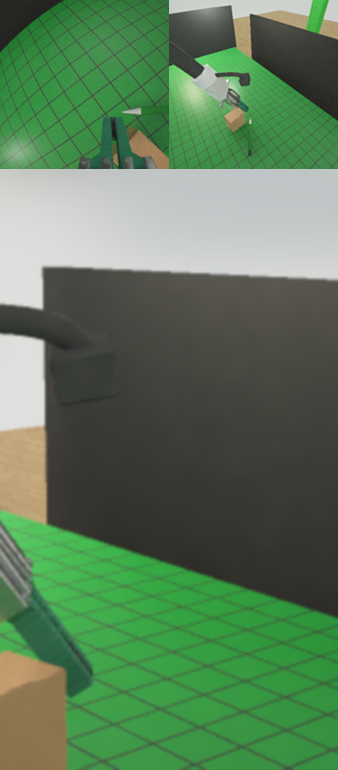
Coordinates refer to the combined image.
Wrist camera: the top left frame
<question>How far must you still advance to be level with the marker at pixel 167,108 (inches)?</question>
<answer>1.3</answer>
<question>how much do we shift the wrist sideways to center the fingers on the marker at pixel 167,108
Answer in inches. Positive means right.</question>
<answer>3.2</answer>
